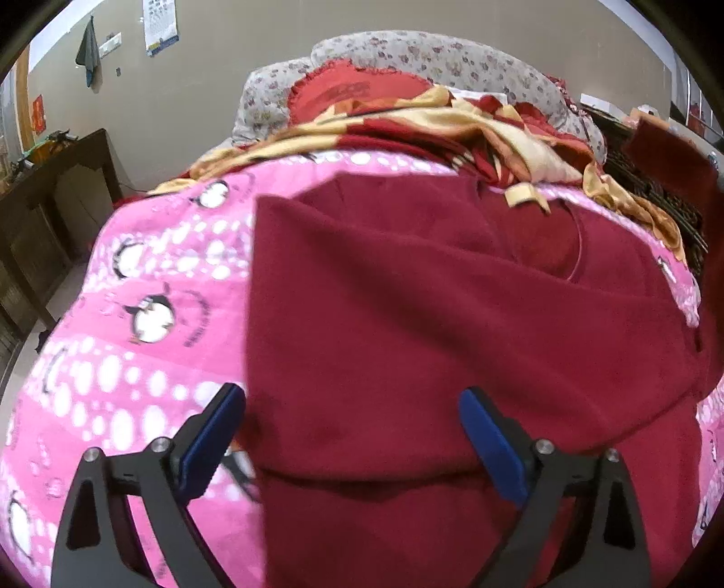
### From the camera, how far is the spot at pixel (219, 142)? Use metres. Leave out the unit.
0.979

### From where this photo was taken, how far away is the spot at pixel (469, 86)? Use metres. Leave out the unit.
0.572

### Can you tell how far the spot at pixel (256, 101) is from the camera? Use metres. Leave out the unit.
0.614

### Tell which is farther away: the spot at pixel (579, 233) or the spot at pixel (544, 357).
spot at pixel (579, 233)

### How far from the spot at pixel (544, 357) is the spot at pixel (256, 101)? Use metres. Leave out the unit.
0.890

### Could you figure out which of the spot at pixel (162, 246) and the spot at pixel (351, 393) is farther away?
spot at pixel (162, 246)

### Next, the distance between the spot at pixel (469, 86) and the spot at pixel (162, 246). Use metres. Leave out the unit.
0.886

### Length of the straight line joining the spot at pixel (219, 142) and the spot at pixel (579, 233)? Use metres. Leave out the unit.
1.316

